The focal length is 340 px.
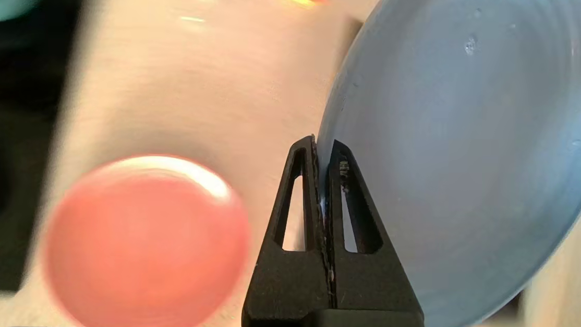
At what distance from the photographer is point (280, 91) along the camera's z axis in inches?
16.66

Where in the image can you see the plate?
(469,144)

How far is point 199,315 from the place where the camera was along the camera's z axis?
0.389 meters

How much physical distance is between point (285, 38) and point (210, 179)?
7.74 inches

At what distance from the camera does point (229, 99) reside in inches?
15.68

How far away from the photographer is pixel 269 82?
41.7cm

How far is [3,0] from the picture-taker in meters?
0.303

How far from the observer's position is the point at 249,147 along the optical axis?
1.346 feet

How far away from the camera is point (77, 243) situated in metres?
0.338

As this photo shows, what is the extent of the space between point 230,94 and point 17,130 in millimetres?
215

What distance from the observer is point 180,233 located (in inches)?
15.07

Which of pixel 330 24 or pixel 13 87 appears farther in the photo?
pixel 330 24

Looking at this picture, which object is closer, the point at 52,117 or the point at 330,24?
the point at 52,117

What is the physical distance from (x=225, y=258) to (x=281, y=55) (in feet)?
0.849

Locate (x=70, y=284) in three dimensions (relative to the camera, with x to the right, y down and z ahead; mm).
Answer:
(-225, 123, 337)

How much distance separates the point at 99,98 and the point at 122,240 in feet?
0.495

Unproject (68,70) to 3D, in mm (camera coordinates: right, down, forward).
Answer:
(-224, -93, 334)
